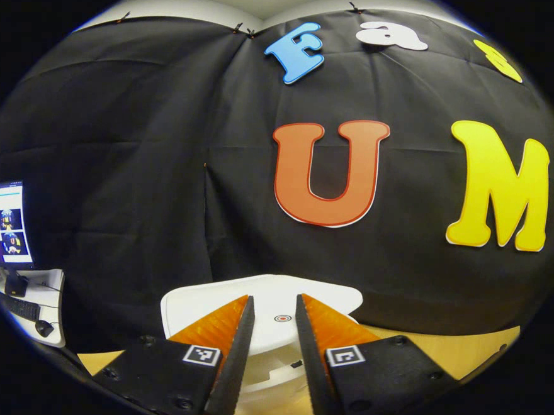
What is the distance between the camera and the point at <453, 234>?
Options: 0.581 metres | 0.286 metres
-> 0.286 metres
Which object, the point at <337, 132> or the point at <224, 204>, has more distance to the camera?
Options: the point at <337, 132> | the point at <224, 204>
-> the point at <224, 204>
What distance is there between the point at <337, 113> and the point at <337, 132>?
Options: 0.108 metres | 0.039 metres | 0.065 metres | 0.023 metres
-> 0.065 metres
Is the point at <340, 154> less than 0.3 metres out from the lens?
Options: No | Yes
-> No
Which one is more distant from the lens: the point at <140, 216> or the point at <337, 113>?
Options: the point at <140, 216> | the point at <337, 113>
-> the point at <140, 216>
how about the point at <123, 263>, is it farther than 0.4 metres from the camera
Options: No | Yes
-> Yes
